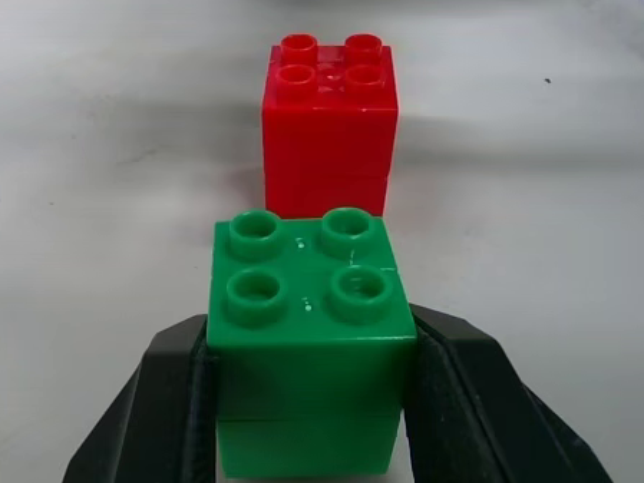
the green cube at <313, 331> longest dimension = 4.5 cm.
